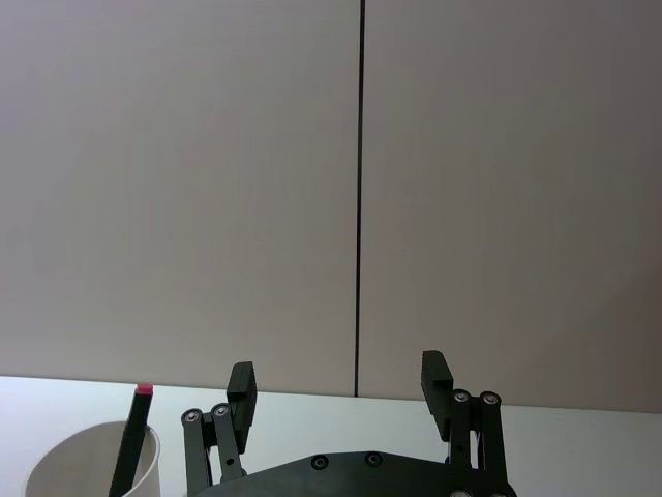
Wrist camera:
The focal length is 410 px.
By my estimate, the surface at 338,93 is 393mm from the camera.
The camera is separated from the surface at 307,419 by 501mm.
For the surface at 21,227 versus the surface at 72,16, the deeper object is the surface at 21,227.
Seen from the camera, the surface at 480,85 lies at a depth of 374mm.
The z-distance from the camera to the surface at 46,376 is 583mm.
From where the picture was taken, the surface at 230,433 is about 142mm away.
